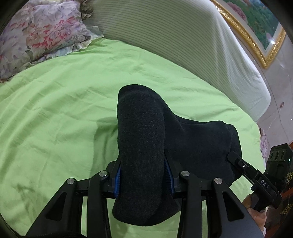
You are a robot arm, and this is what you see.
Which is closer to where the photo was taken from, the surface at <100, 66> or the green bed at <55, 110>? green bed at <55, 110>
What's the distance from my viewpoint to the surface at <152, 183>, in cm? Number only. 8.1
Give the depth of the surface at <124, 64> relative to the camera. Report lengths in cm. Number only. 31.1
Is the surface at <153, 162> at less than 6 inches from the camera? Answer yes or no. yes
